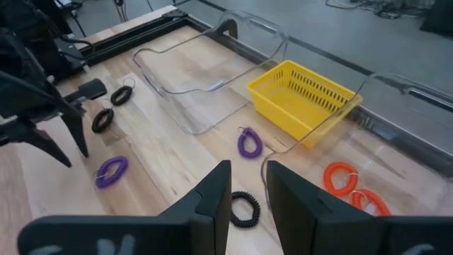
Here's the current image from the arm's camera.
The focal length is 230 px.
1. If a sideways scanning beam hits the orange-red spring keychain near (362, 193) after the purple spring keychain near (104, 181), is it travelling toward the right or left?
right
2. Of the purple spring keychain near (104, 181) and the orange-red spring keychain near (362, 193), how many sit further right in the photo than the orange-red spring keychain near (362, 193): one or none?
none
